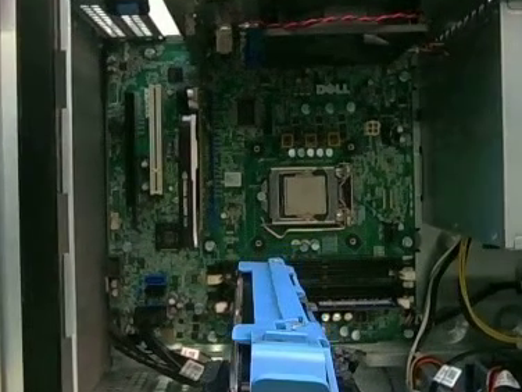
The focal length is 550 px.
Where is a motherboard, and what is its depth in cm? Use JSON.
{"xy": [242, 159], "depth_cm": 43.7}
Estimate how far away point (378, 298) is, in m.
0.430
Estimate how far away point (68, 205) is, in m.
0.288
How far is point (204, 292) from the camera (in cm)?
43.6
